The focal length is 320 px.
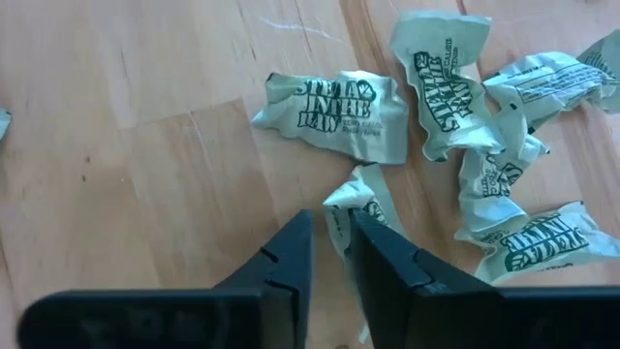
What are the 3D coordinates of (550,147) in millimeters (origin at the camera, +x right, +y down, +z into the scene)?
(92, -9, 118)

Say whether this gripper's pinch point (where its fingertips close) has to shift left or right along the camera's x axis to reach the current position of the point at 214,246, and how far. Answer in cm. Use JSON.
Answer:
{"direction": "left", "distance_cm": 4.2}

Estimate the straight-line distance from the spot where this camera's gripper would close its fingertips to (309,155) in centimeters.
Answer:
2.7

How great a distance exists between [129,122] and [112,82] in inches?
0.57

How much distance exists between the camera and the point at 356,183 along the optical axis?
10.6cm

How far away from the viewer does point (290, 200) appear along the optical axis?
0.109 meters

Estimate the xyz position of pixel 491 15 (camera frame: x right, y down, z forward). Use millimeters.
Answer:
(69, -59, 118)

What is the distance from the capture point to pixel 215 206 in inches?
4.22

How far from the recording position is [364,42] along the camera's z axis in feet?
0.372

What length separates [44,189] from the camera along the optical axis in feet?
0.338

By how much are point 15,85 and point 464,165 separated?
0.499 ft

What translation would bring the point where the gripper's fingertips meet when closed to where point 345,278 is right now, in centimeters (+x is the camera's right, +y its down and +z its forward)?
(0.3, 1.8, 0.1)

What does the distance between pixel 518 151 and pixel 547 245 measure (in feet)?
0.105

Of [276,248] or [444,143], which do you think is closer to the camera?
[276,248]

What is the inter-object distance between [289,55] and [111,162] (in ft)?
0.230

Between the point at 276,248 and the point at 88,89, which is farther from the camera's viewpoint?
the point at 88,89

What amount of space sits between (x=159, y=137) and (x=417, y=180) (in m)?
0.091

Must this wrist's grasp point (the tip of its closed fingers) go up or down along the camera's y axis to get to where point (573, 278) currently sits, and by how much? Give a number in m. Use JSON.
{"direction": "down", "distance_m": 0.021}

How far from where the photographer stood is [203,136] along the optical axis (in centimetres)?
10.8

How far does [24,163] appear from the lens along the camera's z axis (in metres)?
0.103

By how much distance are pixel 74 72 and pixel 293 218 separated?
0.088 meters

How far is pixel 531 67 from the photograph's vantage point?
110 mm

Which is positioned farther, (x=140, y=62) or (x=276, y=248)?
(x=140, y=62)

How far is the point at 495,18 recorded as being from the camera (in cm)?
11.8

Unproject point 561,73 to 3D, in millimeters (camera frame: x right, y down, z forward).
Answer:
(87, -34, 107)
